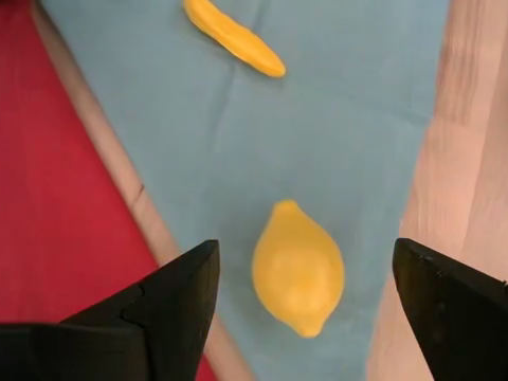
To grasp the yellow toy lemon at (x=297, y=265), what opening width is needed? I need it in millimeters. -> 46 millimeters wide.
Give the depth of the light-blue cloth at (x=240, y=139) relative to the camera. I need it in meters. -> 0.185 meters.
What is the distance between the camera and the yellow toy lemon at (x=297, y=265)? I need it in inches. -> 6.0 inches from the camera.
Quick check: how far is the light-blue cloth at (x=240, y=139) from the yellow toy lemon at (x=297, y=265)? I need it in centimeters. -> Around 7.5 centimeters, point to point.
